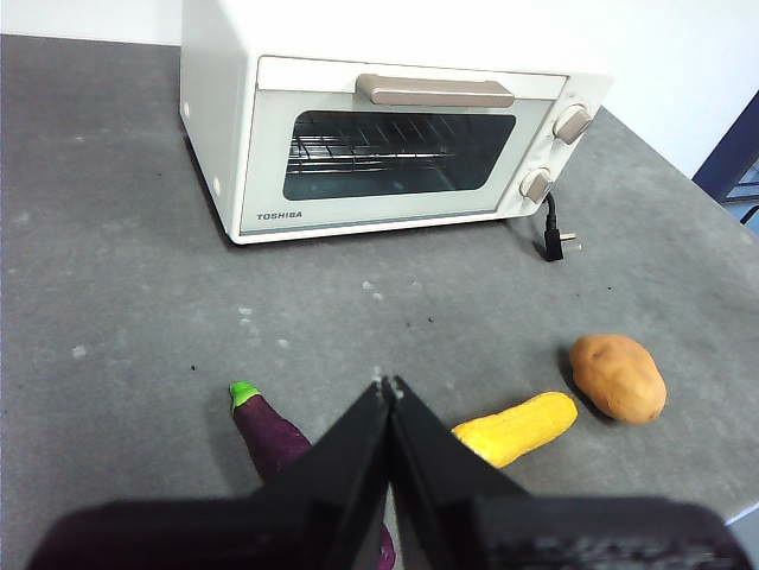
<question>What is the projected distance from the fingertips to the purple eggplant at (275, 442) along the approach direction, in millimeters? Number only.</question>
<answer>194</answer>
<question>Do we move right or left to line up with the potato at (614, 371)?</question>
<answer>right</answer>
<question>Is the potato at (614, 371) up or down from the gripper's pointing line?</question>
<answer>down</answer>
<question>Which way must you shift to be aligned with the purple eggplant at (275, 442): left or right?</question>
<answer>left</answer>
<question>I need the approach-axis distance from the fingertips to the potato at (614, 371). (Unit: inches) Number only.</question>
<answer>12.0</answer>
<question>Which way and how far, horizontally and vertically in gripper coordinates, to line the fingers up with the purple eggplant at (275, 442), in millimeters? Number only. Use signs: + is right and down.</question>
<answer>[-76, 152]</answer>
